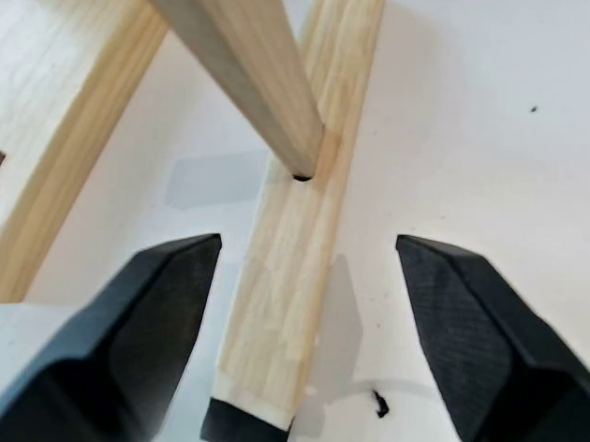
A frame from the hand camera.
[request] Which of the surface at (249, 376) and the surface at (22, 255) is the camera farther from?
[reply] surface at (22, 255)
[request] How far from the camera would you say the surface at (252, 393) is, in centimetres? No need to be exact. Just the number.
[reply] 11
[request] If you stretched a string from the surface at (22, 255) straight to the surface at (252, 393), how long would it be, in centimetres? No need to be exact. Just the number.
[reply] 14
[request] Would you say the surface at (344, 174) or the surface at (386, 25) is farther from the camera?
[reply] surface at (386, 25)
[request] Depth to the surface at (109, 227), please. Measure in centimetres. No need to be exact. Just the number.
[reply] 15
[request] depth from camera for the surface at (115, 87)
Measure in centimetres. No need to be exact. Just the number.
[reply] 17
